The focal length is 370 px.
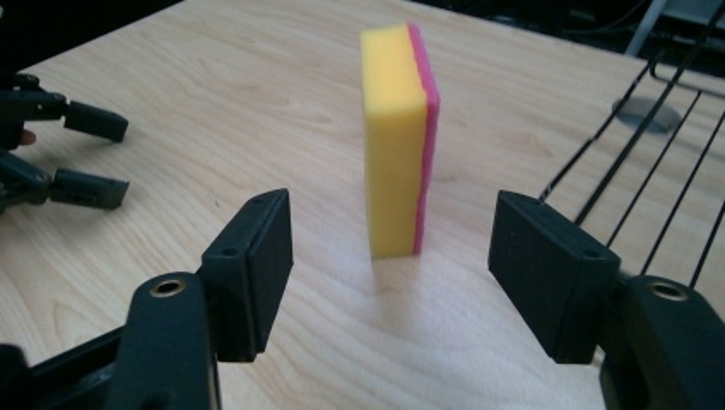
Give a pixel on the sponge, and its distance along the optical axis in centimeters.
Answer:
[397, 142], 15.4 centimeters

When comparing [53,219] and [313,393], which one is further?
[53,219]

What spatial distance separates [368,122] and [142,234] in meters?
0.19

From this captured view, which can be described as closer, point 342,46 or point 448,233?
point 448,233

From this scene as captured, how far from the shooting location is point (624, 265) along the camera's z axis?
21.3 centimetres

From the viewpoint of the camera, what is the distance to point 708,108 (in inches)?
11.70

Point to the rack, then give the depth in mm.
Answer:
(667,154), 268 mm

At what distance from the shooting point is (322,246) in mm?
233

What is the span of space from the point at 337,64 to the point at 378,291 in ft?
0.83

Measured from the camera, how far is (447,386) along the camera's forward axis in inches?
6.99

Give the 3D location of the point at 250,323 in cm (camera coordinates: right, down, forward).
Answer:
(-2.1, 2.3, 7.1)

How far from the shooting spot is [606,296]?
7.3 cm

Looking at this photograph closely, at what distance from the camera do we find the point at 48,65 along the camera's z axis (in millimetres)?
409

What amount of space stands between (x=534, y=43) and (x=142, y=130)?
1.262ft

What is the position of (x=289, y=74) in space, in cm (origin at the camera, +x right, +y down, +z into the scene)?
(-7.1, -12.9, 36.7)

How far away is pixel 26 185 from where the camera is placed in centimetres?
21.7

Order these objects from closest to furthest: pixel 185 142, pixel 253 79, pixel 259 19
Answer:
1. pixel 185 142
2. pixel 253 79
3. pixel 259 19

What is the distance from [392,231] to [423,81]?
0.08 metres

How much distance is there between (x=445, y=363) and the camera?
184 mm
